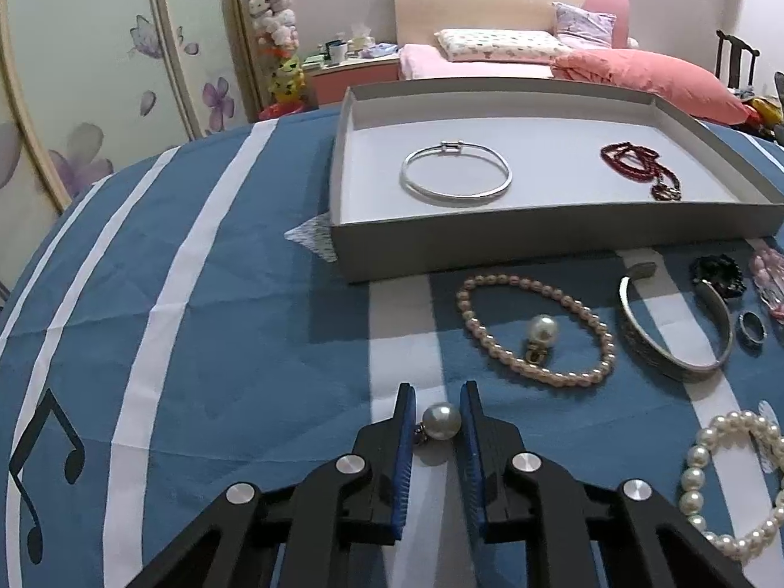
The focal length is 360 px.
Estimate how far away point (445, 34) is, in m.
1.49
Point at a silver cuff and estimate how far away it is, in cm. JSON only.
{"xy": [674, 328], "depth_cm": 14.5}
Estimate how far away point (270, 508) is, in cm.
6.8
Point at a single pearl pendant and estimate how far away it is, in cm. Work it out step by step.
Location: (441, 422)
Opposite edges: (434, 403), (439, 441)
Size in the image = √((439 - 434)² + (441 - 403)²) = 38 px
Actual size ≈ 1.3 cm
Depth = focal length · actual size / size in the image = 360 · 1.3 / 38 = 12.3 cm
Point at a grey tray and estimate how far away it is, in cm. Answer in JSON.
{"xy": [557, 234], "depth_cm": 15.7}
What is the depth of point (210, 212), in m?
0.21
